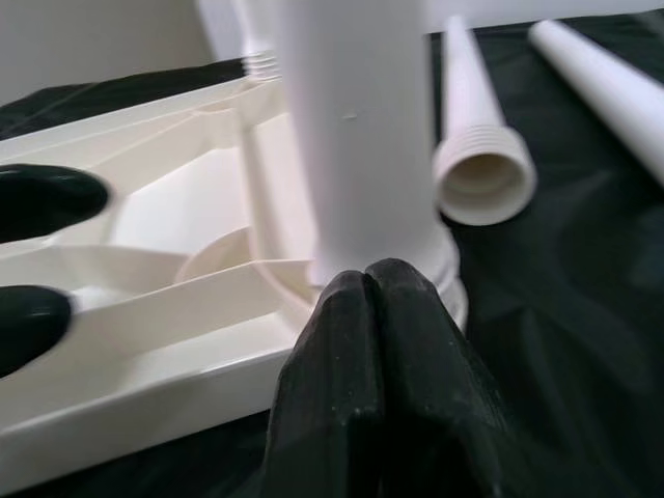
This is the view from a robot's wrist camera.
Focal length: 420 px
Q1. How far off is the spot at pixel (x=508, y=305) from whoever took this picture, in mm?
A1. 173mm.

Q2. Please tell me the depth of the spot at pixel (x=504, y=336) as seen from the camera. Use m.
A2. 0.163m.

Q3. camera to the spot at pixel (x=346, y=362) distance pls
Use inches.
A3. 2.3in.

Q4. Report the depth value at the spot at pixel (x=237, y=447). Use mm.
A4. 149mm.

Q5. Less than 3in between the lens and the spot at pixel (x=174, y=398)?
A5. No.

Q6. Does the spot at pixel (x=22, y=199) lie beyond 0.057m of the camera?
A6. Yes.

